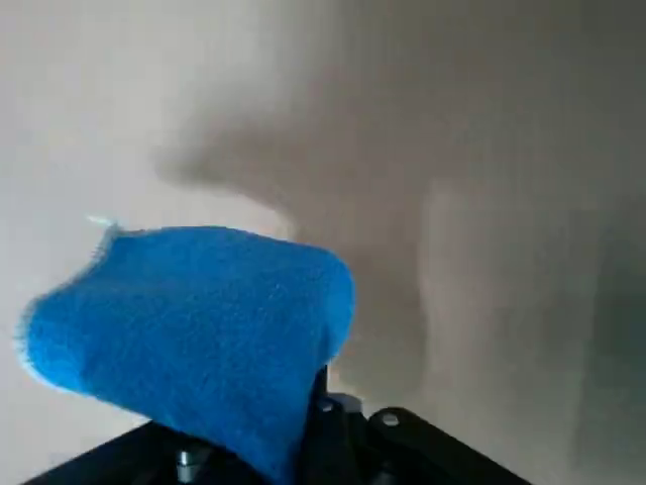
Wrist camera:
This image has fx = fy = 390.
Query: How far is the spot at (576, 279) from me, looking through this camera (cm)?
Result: 19.9 cm
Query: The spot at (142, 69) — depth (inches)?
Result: 6.4 in
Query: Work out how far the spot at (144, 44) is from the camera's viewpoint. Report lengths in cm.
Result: 15.8 cm
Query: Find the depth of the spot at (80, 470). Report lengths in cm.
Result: 8.4 cm
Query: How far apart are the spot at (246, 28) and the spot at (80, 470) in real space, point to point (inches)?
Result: 5.9 in
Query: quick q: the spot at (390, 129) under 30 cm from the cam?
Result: yes
